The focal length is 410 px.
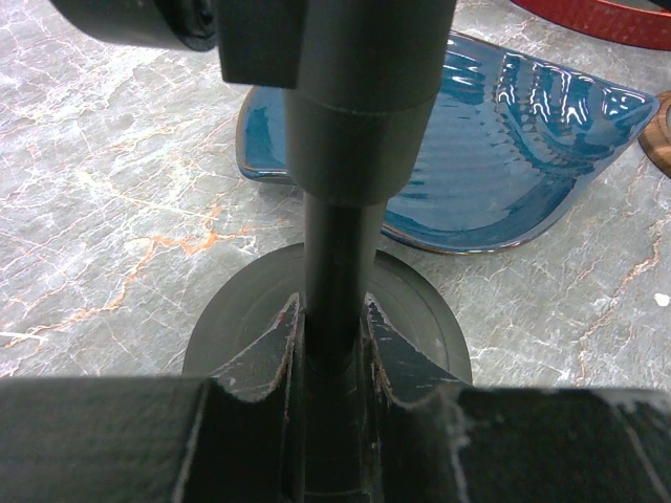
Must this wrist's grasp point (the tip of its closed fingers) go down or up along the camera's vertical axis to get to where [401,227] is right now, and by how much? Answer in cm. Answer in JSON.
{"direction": "up", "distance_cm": 2.9}

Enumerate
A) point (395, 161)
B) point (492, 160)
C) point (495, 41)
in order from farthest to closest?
point (495, 41) → point (492, 160) → point (395, 161)

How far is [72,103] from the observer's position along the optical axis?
24.7cm

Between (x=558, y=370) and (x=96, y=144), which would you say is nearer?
(x=558, y=370)

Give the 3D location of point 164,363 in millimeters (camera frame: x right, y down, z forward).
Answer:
(-73, 45, 168)

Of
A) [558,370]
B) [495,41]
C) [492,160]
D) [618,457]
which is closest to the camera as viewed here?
[618,457]

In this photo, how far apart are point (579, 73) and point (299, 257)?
185 millimetres

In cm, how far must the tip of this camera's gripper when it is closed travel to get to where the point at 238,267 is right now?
6.4

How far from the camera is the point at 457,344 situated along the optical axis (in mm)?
167

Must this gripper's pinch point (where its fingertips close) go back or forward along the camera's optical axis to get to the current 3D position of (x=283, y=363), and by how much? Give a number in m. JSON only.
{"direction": "back", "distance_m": 0.063}

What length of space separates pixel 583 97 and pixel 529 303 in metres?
0.123

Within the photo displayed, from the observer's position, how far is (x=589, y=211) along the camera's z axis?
214mm

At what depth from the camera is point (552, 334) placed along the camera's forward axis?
0.178 meters

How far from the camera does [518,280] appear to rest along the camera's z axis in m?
0.191

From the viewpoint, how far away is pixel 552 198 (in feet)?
0.602

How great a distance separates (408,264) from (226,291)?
0.274 ft

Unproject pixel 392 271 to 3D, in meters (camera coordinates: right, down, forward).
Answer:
(0.023, 0.008, 0.184)

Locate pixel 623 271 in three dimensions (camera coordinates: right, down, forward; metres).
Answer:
(0.135, 0.009, 0.195)

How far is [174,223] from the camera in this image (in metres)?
0.203

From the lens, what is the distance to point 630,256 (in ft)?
0.656

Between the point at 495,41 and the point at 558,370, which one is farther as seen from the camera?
the point at 495,41

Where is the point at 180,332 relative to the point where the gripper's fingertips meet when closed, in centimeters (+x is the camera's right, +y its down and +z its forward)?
(-6.7, 1.5, 2.5)

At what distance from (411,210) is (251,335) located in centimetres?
9.2

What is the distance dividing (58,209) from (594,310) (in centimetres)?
26.4

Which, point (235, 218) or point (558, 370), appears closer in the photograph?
point (558, 370)

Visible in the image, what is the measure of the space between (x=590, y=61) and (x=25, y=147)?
1.186ft

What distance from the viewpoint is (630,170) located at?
23.0 centimetres
